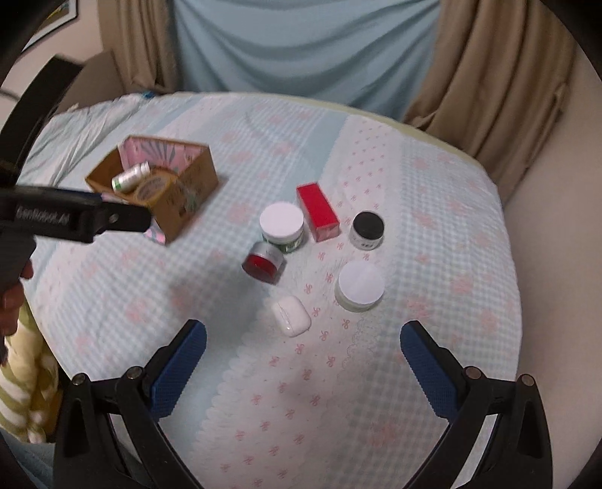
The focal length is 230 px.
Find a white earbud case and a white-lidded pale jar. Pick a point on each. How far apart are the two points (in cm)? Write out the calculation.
White earbud case: pixel (292, 314), depth ≈ 30.9 cm
White-lidded pale jar: pixel (359, 286), depth ≈ 29.7 cm
Gap across the image ≈ 9.8 cm
Depth gap = 30.9 - 29.7 = 1.2 cm
Distance = sqrt(gap across the image^2 + depth gap^2) = sqrt(9.8^2 + 1.2^2) = 9.9 cm
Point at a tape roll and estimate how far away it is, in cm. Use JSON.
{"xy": [152, 188], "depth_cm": 41.6}
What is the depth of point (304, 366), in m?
0.273
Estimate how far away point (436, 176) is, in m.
0.487
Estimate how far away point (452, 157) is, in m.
0.545
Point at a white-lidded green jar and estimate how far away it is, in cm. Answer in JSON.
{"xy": [282, 226], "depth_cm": 33.5}
